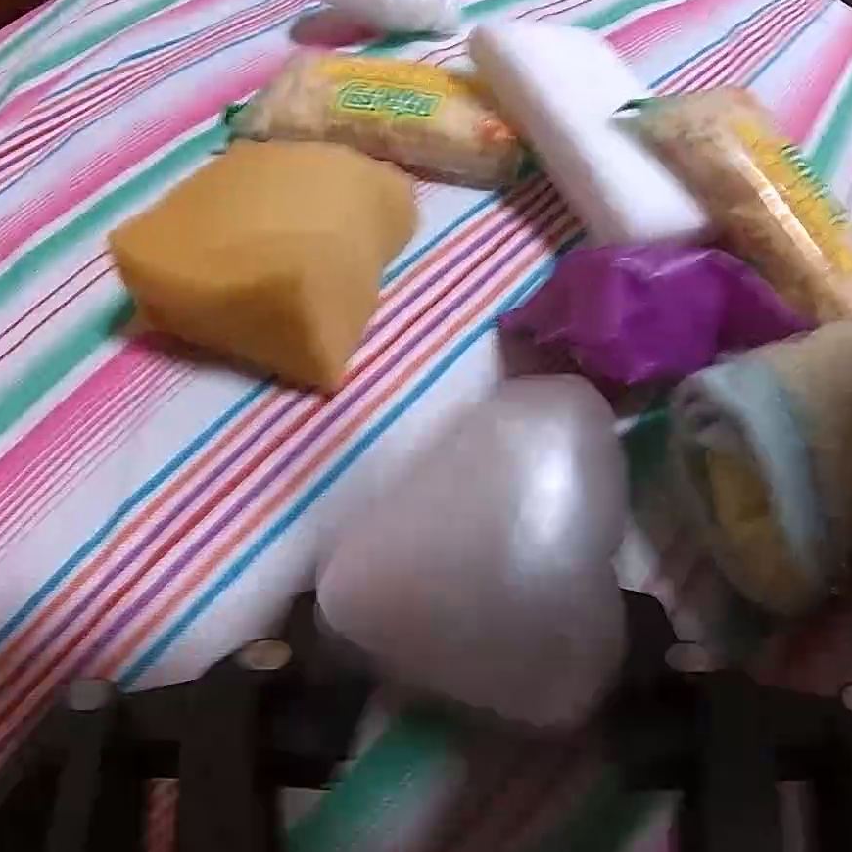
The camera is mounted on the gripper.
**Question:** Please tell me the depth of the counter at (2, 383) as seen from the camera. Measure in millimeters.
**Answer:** 132

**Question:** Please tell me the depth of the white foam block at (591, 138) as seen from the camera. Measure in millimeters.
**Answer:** 163

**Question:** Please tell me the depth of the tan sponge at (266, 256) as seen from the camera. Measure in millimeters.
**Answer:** 124

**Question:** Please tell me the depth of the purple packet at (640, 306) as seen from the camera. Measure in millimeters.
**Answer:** 121

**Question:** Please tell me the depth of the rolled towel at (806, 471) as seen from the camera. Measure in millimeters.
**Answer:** 103

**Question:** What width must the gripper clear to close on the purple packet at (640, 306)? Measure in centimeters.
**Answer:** 3.3

